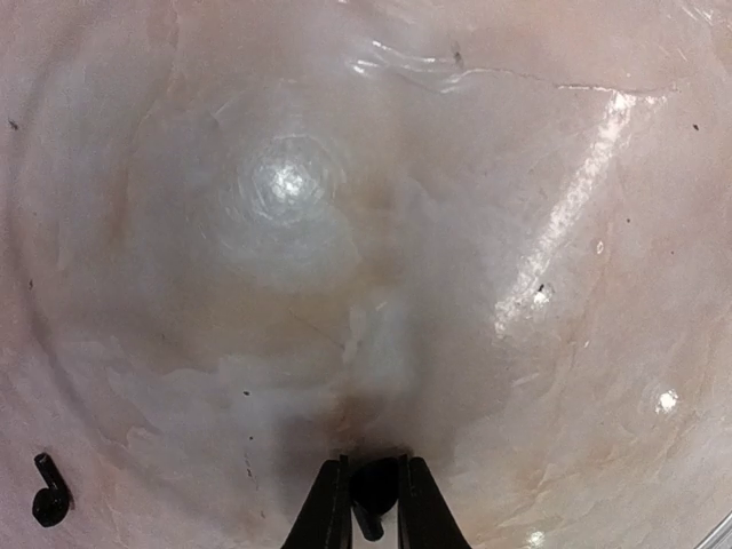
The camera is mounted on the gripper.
In this picture, how far from the camera is the point at column 275, row 479? (in metres) Digits only. Answer: 0.099
In this picture, how far from the camera is the point at column 104, row 493? (in metres) Digits only. Answer: 0.109
In this picture, how far from the camera is the point at column 113, row 390? (in metres) Digits only. Answer: 0.095
In this picture, how far from the camera is the point at column 269, row 245? (in metres) Digits only. Answer: 0.081
In this picture, how far from the camera is the point at column 288, row 494? (in metres) Digits only. Answer: 0.101
In this picture, how far from the camera is the point at column 324, row 398? (in metres) Digits only. Answer: 0.091
